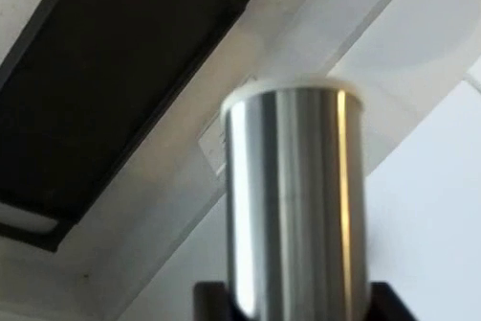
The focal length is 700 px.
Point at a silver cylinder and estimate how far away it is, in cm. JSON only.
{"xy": [298, 282], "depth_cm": 14.5}
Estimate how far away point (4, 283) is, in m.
1.037
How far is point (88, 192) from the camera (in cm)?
101.5
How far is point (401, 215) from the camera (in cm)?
39.9
